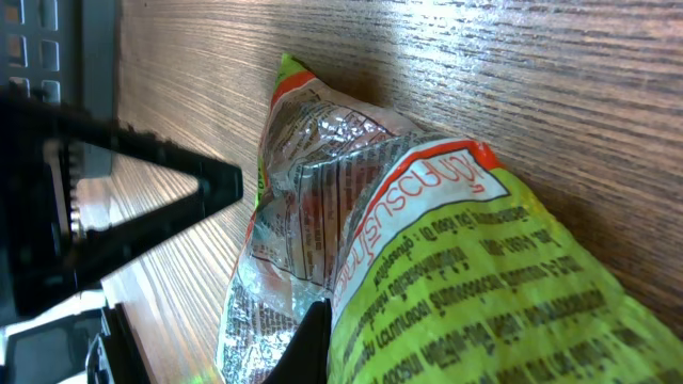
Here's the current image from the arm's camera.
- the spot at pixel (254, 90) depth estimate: 15 cm.
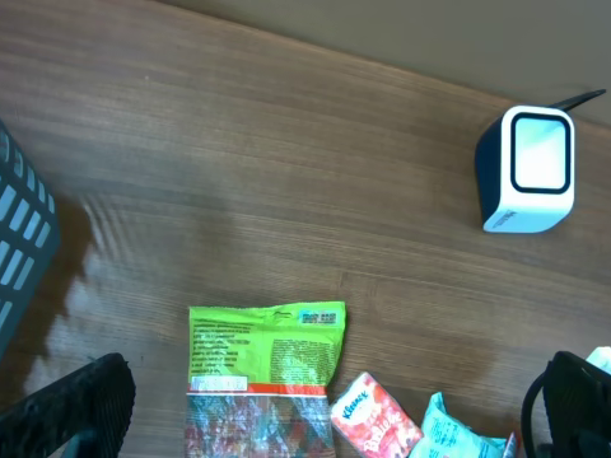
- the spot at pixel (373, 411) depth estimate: 35 cm.
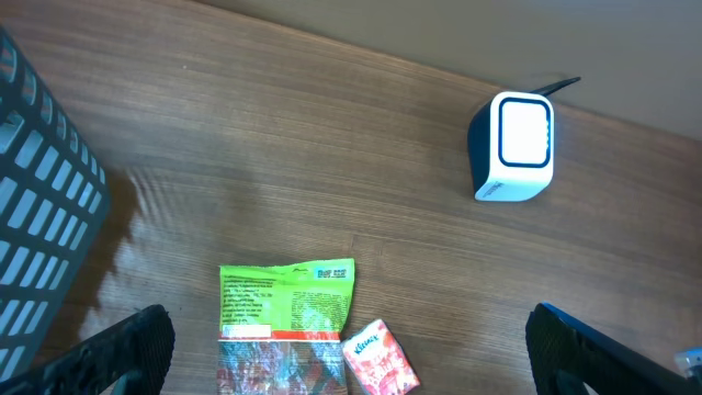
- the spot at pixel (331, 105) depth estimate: 48 cm.
